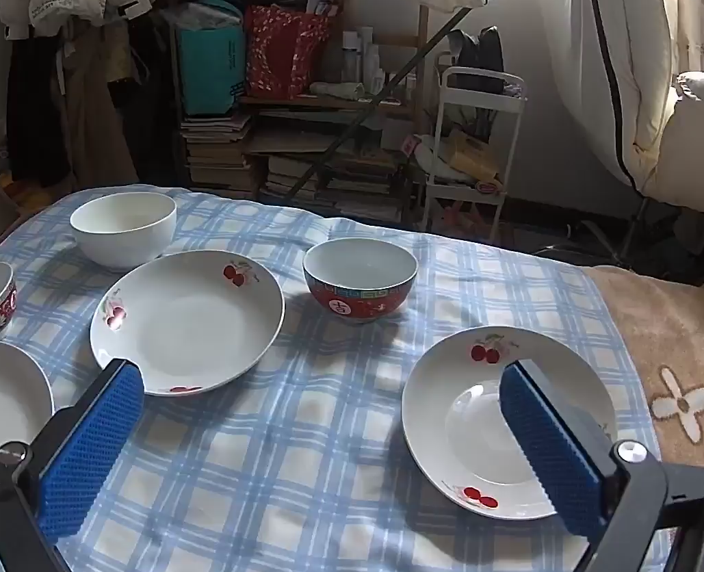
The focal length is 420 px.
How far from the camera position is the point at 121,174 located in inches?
42.58

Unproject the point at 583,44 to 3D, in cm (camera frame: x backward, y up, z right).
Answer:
(-61.1, 43.3, 44.7)

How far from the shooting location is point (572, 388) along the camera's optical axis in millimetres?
341

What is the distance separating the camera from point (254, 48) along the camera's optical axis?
0.949 meters

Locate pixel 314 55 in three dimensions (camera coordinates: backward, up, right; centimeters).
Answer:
(-100.0, 60.8, -9.4)

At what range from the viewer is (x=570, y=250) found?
1.141 m

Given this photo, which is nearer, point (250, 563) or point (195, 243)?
point (250, 563)

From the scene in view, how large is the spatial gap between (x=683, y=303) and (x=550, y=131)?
96.3 centimetres

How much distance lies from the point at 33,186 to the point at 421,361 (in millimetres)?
1208

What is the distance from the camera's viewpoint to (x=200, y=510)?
0.259m

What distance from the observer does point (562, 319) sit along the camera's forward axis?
1.403 ft

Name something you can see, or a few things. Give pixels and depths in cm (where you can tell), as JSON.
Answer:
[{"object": "cluttered shelf", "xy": [304, 88], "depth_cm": 104.0}, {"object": "red bowl", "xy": [360, 281]}, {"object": "blue checked cloth", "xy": [295, 504], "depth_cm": 27.1}, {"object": "white cart", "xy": [473, 141], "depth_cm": 97.9}]

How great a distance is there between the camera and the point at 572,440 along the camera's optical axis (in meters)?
0.074

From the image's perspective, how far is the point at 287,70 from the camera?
3.222ft

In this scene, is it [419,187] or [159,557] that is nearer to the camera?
[159,557]

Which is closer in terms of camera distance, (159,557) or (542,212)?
(159,557)

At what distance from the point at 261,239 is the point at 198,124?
2.460ft

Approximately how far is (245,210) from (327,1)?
720 millimetres
